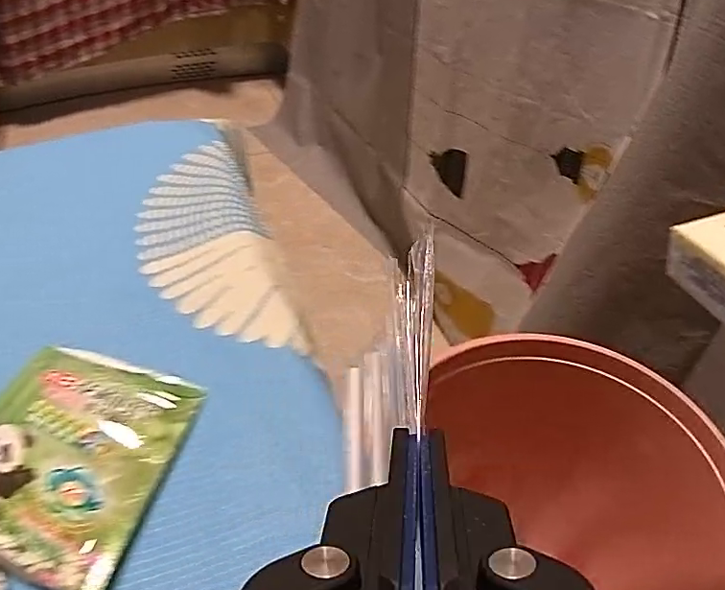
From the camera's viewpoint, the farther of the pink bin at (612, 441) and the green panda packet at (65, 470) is the pink bin.
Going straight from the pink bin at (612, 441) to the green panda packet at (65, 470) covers 14.1 in.
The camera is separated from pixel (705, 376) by 16.0 in.
